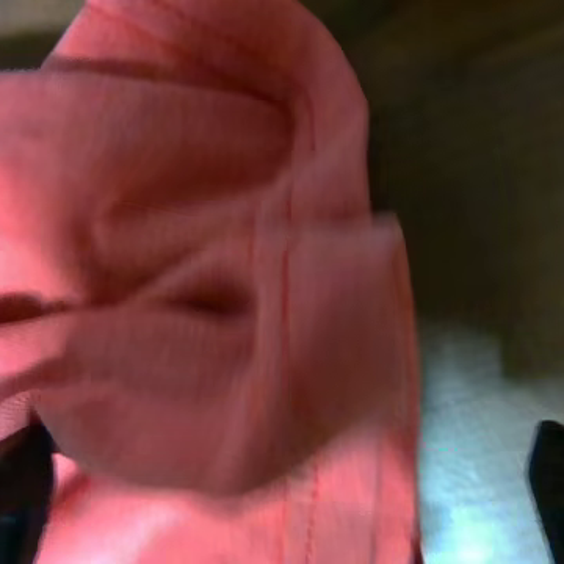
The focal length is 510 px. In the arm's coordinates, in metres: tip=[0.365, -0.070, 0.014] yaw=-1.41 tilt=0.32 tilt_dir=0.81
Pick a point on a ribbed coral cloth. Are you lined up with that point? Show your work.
Ribbed coral cloth: at (94, 253)
Spot straight below the gripper: (286, 464)
Offset right in the picture ≈ -0.040 m
Offset up in the picture ≈ 0.038 m
Picture right, in the arm's axes = (cos(yaw), sin(yaw)) = (cos(-1.41), sin(-1.41)) = (0.160, -0.987)
Picture up, in the arm's axes = (-sin(yaw), cos(yaw)) = (0.987, 0.160)
Move = offset right × picture right + offset up × picture up = -0.040 × (0.160, -0.987) + 0.038 × (0.987, 0.160) = (0.031, 0.046) m
New position = tip + move = (0.365, -0.070) + (0.031, 0.046) = (0.396, -0.024) m
Distance to move = √(0.031² + 0.046²) = 0.055 m
Lined up (within 0.02 m)? 0.055 ≥ 0.02, so no
